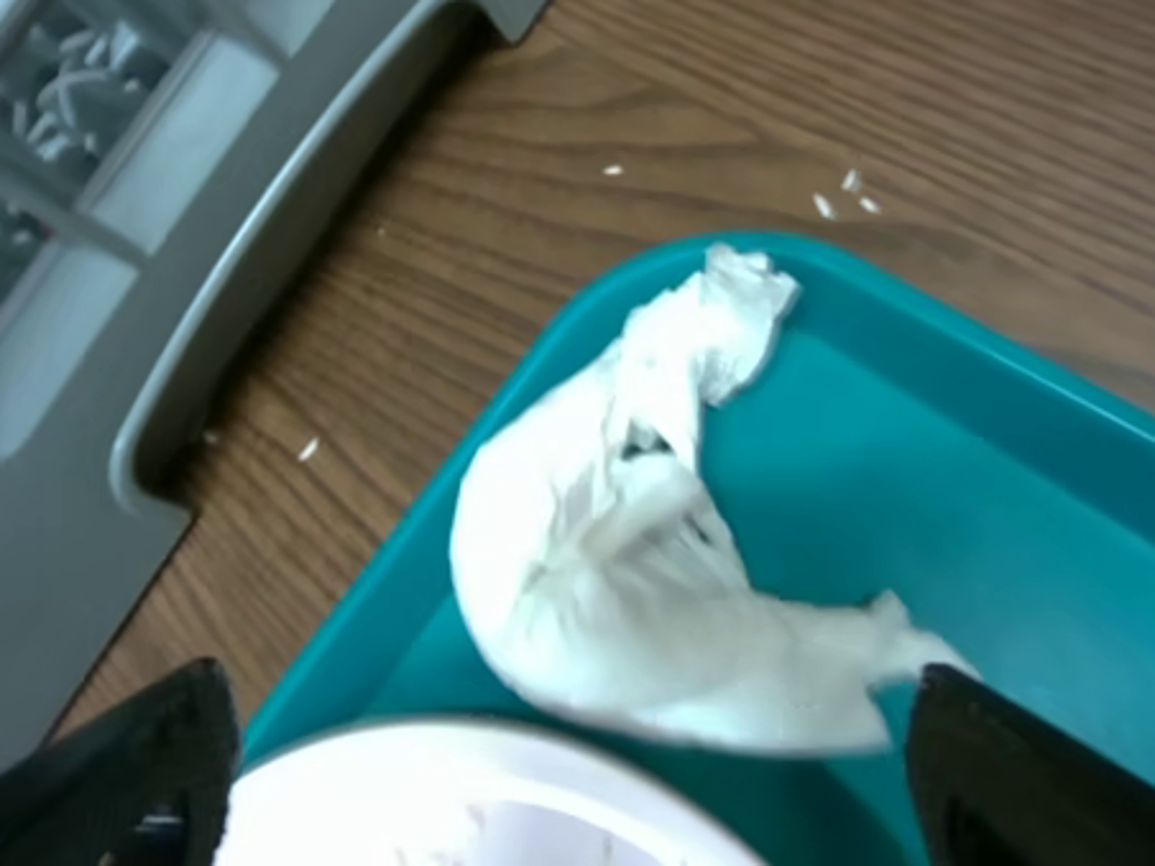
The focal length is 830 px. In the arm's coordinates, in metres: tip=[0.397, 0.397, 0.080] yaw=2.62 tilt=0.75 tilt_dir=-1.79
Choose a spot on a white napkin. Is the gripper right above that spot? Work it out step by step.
White napkin: at (622, 627)
Going straight down, the gripper lands at: (655, 684)
Error right in the image ≈ -0.005 m
Error up in the image ≈ 0.010 m
Image right, in the arm's axes = (cos(yaw), sin(yaw)) = (cos(2.62), sin(2.62)) = (-0.867, 0.498)
Image up, in the arm's axes = (-sin(yaw), cos(yaw)) = (-0.498, -0.867)
Move = error right * image right + error up * image up = -0.005 * (-0.867, 0.498) + 0.010 * (-0.498, -0.867) = (-0.001, -0.011) m
Goal = tip + move = (0.397, 0.397) + (-0.001, -0.011) = (0.396, 0.386) m
Distance to move = sqrt((-0.001)^2 + (-0.011)^2) = 0.011 m
Lined up (within 0.02 m)? 0.011 < 0.02, so yes
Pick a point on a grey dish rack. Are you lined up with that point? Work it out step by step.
Grey dish rack: at (60, 167)
Going straight down, the gripper lands at: (655, 684)
Error right in the image ≈ -0.103 m
Error up in the image ≈ 0.092 m
Image right, in the arm's axes = (cos(yaw), sin(yaw)) = (cos(2.62), sin(2.62)) = (-0.867, 0.498)
Image up, in the arm's axes = (-sin(yaw), cos(yaw)) = (-0.498, -0.867)
Move = error right * image right + error up * image up = -0.103 * (-0.867, 0.498) + 0.092 * (-0.498, -0.867) = (0.043, -0.131) m
Goal = tip + move = (0.397, 0.397) + (0.043, -0.131) = (0.440, 0.266) m
Distance to move = sqrt(0.043^2 + (-0.131)^2) = 0.138 m
Lined up (within 0.02 m)? 0.138 >= 0.02, so no
